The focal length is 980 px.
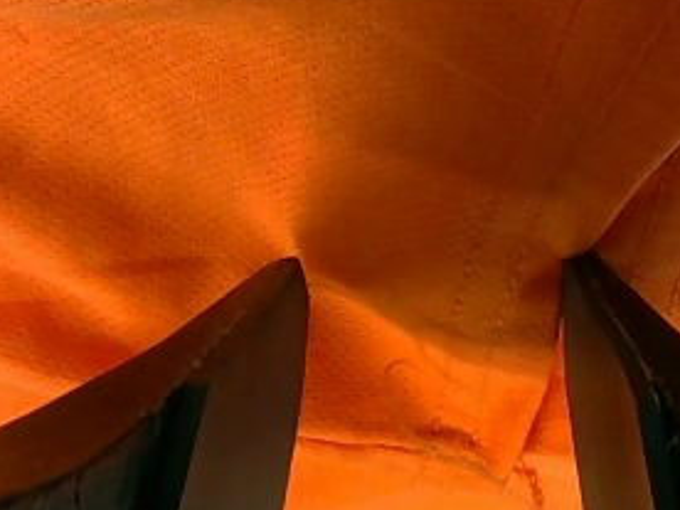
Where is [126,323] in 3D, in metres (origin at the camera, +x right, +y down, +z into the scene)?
(-0.034, 0.011, 0.164)

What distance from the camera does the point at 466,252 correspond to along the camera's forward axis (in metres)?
0.132

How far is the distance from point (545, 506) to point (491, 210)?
8.8 cm

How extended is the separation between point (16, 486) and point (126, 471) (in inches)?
0.41

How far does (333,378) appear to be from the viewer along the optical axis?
164 millimetres

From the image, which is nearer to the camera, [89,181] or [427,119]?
[427,119]

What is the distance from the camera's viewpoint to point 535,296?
0.138 m

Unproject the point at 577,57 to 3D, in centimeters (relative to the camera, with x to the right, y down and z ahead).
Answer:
(2.7, -2.2, 10.4)

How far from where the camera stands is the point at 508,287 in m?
0.136

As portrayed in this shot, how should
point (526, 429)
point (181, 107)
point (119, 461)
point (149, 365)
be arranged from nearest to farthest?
point (119, 461) < point (149, 365) < point (181, 107) < point (526, 429)

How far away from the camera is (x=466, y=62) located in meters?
0.108

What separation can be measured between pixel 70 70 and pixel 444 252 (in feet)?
0.176

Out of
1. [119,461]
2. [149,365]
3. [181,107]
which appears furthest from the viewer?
[181,107]

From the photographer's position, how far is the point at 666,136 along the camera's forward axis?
10.9 cm

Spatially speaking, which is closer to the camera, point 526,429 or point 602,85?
point 602,85

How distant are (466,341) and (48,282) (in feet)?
0.216

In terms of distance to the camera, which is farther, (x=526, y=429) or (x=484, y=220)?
(x=526, y=429)

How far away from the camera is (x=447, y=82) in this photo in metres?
0.111

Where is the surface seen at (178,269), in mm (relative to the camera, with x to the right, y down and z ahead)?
(-24, 2, 153)

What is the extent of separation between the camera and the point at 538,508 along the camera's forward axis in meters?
0.194

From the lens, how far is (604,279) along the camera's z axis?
12.5cm

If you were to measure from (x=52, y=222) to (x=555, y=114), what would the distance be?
75 mm
